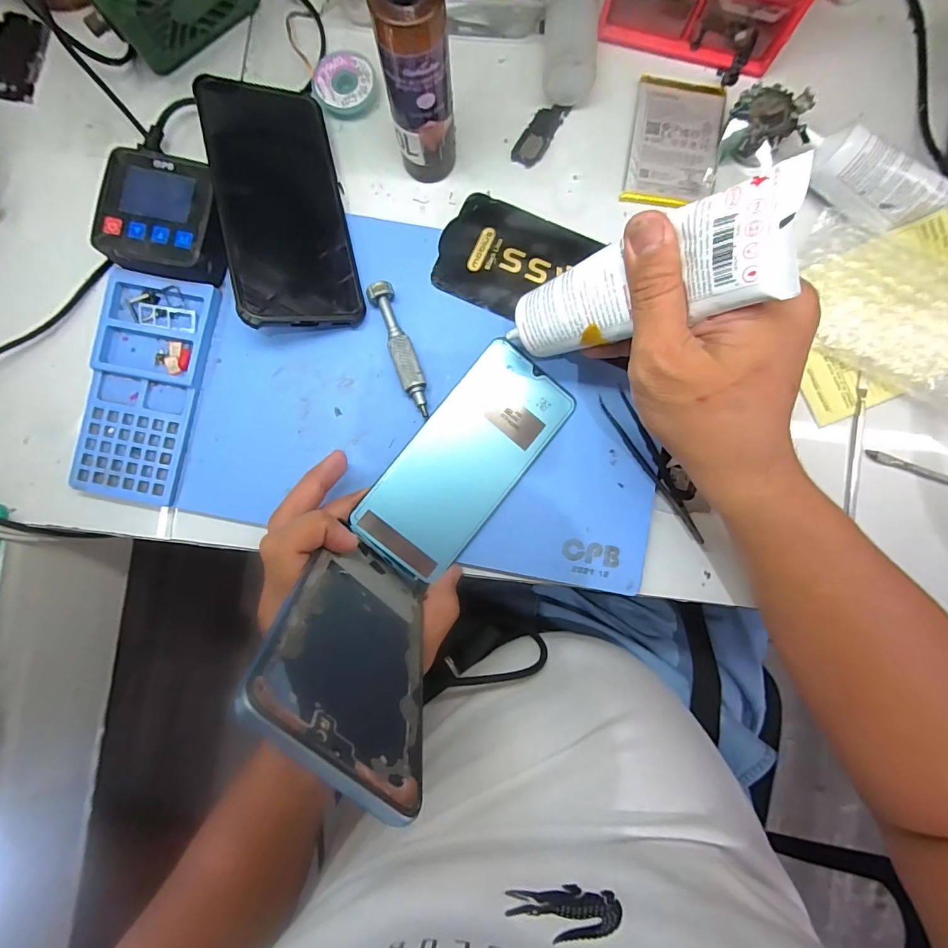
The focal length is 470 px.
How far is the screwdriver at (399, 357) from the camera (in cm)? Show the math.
Edge pixels: (375, 281), (425, 418)
Real size across the view: about 9.6 cm
Size in the image = sqrt((425 - 375)^2 + (418 - 281)^2) = 146 px
Depth = focal length * real size / size in the image = 470 * 9.6 / 146 = 30.9 cm
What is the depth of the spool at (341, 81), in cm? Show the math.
Edge pixels: (345, 51), (345, 120)
Real size across the view: about 4.9 cm
Size in the image = 120 - 51 = 69 px
Depth = focal length * real size / size in the image = 470 * 4.9 / 69 = 33.4 cm
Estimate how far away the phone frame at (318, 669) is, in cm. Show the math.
Edge pixels: (363, 545), (363, 810)
Real size across the view: about 12.0 cm
Size in the image = 810 - 545 = 265 px
Depth = focal length * real size / size in the image = 470 * 12.0 / 265 = 21.3 cm
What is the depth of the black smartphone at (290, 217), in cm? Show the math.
Edge pixels: (257, 84), (305, 326)
Real size across the view: about 16.1 cm
Size in the image = sqrt((305 - 257)^2 + (326 - 84)^2) = 247 px
Depth = focal length * real size / size in the image = 470 * 16.1 / 247 = 30.6 cm
